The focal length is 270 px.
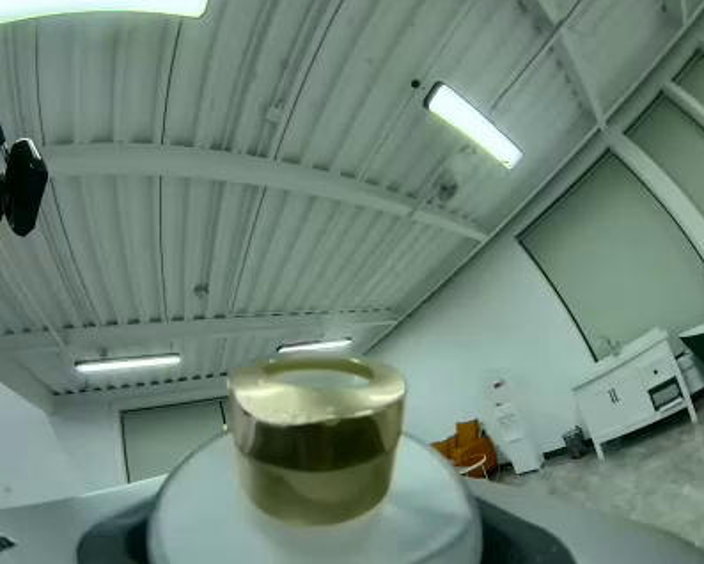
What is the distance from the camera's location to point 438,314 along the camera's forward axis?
4.10m

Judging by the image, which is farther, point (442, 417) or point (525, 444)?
point (442, 417)

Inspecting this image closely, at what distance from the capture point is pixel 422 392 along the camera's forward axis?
13.615 ft

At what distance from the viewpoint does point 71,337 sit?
6.183 feet

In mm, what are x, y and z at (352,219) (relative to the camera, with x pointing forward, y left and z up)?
(2579, -5, 597)

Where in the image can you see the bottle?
[314, 552]

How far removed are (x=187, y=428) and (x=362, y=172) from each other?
4551 millimetres

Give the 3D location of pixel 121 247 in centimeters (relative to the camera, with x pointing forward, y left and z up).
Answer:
(173.0, 181.7, 36.9)

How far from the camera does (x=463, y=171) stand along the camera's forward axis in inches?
100.98

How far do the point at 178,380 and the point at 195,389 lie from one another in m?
0.35

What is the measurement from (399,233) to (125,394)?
188.54 inches

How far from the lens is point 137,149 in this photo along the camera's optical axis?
4.131ft

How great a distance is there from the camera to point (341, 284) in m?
3.39

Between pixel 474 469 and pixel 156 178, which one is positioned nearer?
pixel 156 178

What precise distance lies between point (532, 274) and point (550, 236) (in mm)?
492

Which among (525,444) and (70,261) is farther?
(525,444)

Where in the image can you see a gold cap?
(318, 435)

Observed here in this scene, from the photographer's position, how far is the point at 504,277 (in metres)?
3.36

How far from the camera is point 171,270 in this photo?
213.1 cm
